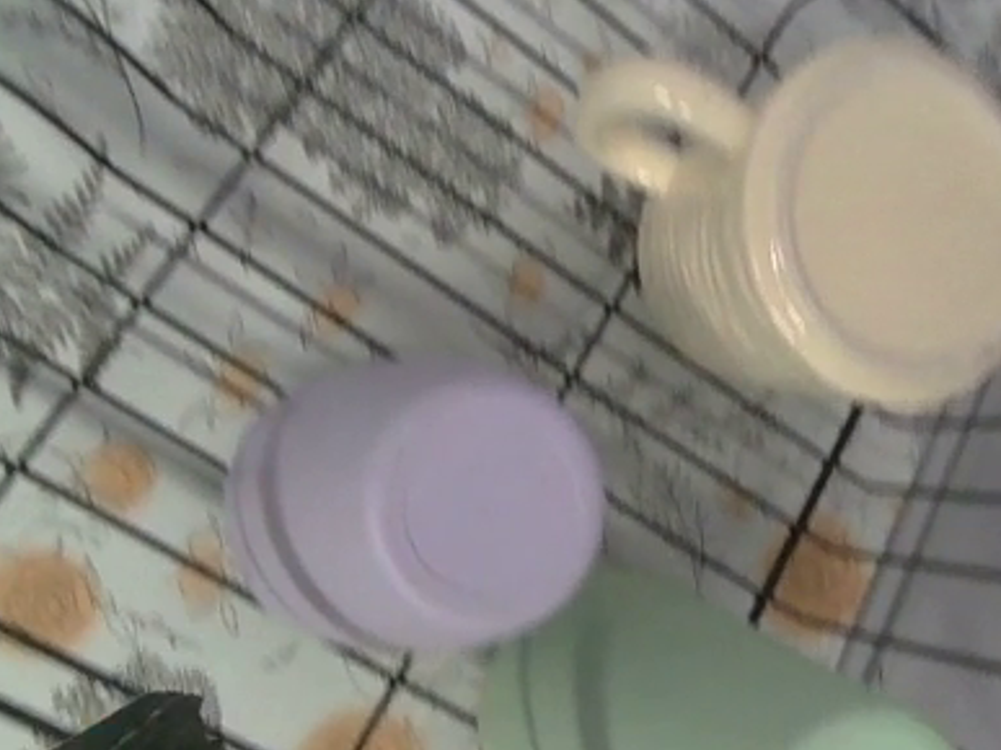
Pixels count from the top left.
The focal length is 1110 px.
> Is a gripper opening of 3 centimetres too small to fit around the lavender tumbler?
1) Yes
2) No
1
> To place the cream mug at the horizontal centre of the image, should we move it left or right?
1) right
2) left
2
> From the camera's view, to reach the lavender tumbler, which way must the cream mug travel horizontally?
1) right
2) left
2
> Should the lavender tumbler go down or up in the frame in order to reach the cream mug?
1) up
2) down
1
